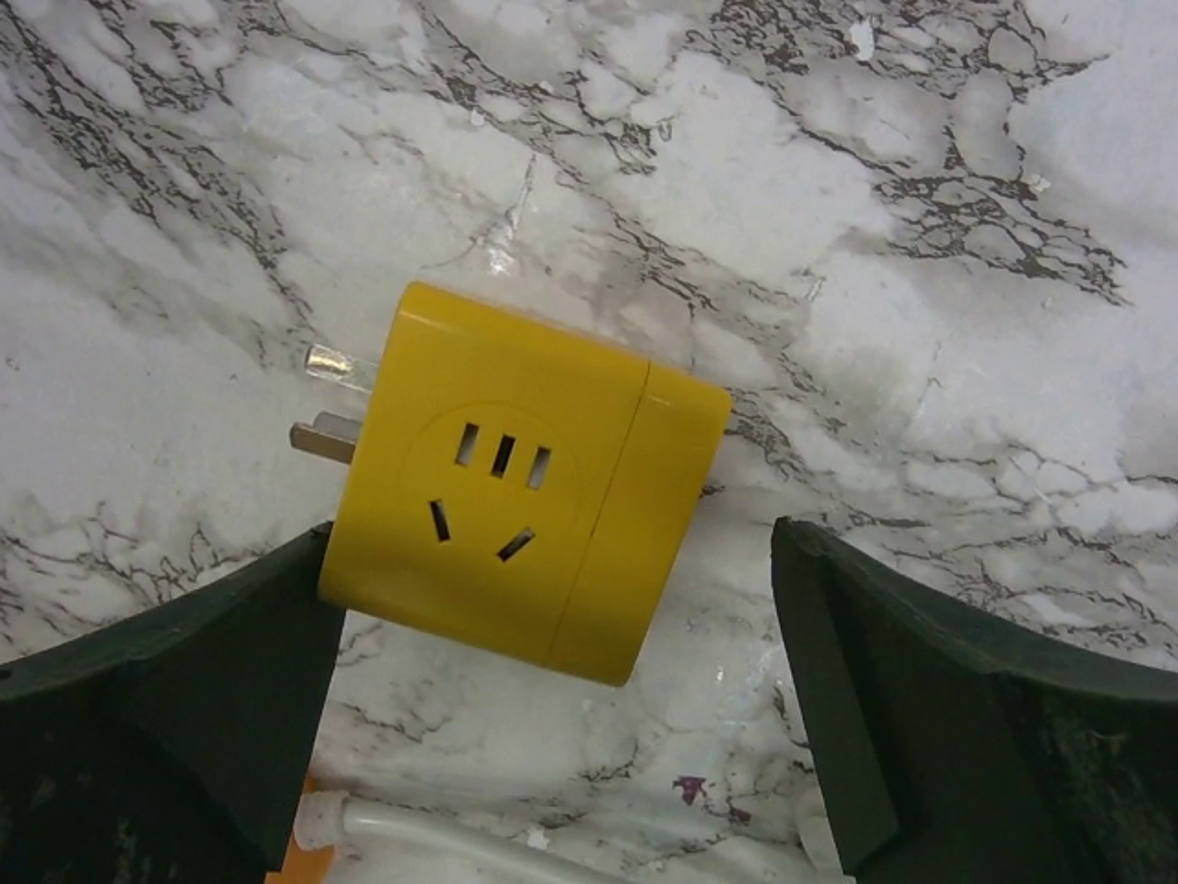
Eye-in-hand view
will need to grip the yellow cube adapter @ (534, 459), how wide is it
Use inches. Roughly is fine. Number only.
2
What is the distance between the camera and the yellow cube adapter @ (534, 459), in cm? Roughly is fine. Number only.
12
